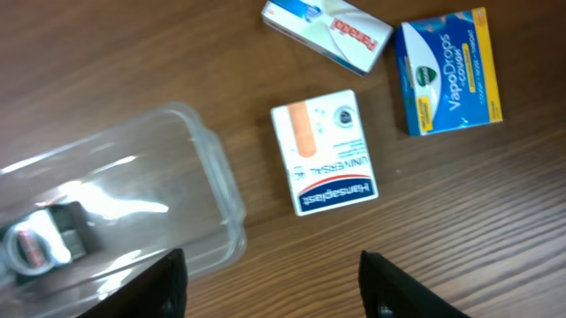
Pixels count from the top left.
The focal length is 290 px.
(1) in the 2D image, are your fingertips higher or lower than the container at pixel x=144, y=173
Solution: lower
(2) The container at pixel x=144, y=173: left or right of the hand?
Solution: left
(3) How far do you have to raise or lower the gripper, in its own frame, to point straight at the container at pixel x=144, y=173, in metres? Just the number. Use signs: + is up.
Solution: -0.08
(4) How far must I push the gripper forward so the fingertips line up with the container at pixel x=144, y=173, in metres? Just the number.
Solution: 0.21
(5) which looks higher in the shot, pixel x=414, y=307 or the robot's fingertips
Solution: the robot's fingertips
